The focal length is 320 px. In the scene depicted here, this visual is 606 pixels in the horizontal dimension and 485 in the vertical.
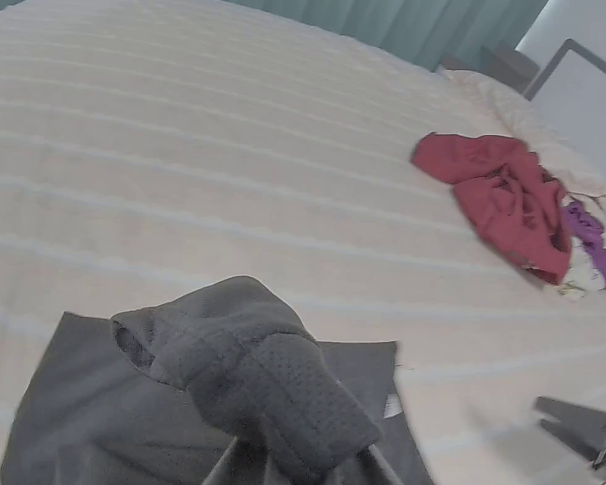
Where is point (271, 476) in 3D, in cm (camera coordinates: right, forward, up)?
(-0.7, 6.4, -5.4)

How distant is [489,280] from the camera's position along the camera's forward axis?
452mm

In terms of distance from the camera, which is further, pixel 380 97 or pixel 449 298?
pixel 380 97

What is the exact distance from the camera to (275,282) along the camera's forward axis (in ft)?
1.086

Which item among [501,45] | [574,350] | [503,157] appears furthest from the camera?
[501,45]

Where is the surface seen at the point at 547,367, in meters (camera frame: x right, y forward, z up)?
(0.358, 0.382, -0.185)

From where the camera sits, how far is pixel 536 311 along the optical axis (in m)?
0.448

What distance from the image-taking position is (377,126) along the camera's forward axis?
25.48 inches

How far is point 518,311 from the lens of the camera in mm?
432

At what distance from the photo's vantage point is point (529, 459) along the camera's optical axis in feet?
0.931

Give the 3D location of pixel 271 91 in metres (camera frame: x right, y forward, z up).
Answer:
(-0.062, 0.589, 0.295)

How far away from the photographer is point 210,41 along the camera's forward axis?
2.198ft

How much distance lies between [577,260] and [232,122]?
26.52 inches

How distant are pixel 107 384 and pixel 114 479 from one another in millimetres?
68

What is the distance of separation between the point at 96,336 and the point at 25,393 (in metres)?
0.072

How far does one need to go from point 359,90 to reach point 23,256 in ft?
2.479

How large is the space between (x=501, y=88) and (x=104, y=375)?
151.1 centimetres

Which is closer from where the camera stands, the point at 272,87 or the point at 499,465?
the point at 499,465

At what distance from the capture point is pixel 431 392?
0.307 m

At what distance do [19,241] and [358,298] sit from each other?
0.362 m

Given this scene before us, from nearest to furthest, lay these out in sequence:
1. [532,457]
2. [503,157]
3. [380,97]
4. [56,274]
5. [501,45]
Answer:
[56,274], [532,457], [503,157], [380,97], [501,45]

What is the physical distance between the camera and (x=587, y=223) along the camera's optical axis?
0.605 metres
